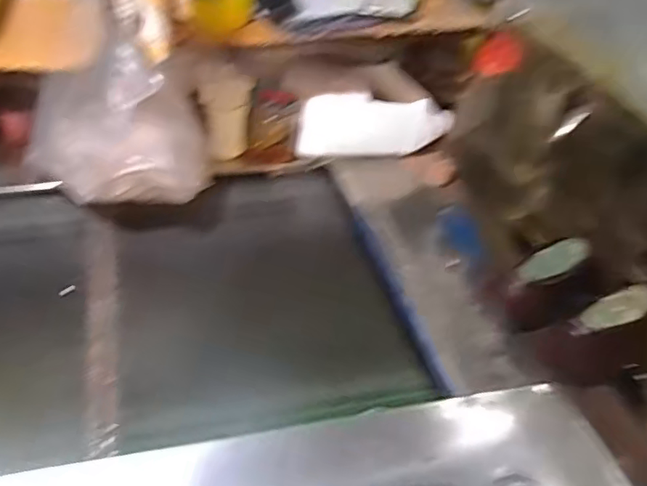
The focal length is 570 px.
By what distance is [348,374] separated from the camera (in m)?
0.822

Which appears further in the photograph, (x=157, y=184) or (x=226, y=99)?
(x=226, y=99)

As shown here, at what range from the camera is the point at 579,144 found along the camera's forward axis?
2.736 ft

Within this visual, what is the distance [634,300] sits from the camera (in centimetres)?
83.9

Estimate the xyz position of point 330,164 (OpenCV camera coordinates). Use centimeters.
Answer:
(0.9, -14.7, 103.9)

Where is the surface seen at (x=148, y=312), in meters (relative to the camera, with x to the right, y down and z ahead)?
(-0.247, 0.094, 0.787)

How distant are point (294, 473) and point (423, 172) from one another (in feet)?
2.160

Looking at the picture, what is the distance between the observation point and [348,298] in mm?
860

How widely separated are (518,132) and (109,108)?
2.054ft

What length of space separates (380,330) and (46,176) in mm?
560

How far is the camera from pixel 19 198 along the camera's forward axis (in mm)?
928

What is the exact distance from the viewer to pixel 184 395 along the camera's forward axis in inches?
30.83

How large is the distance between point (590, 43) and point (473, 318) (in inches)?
15.50

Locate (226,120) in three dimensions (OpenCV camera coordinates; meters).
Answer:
(-0.172, -0.218, 0.971)

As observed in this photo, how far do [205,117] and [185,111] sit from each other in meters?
0.189

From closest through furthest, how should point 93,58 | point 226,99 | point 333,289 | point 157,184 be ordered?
point 93,58 → point 157,184 → point 333,289 → point 226,99

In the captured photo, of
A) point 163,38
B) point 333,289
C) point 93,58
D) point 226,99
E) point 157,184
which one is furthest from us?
point 226,99

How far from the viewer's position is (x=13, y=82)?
995mm

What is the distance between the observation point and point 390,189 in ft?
3.641

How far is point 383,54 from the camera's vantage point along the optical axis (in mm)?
1166

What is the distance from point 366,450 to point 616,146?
505 mm

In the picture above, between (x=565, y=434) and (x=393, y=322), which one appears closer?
(x=565, y=434)

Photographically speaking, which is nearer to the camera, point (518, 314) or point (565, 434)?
point (565, 434)
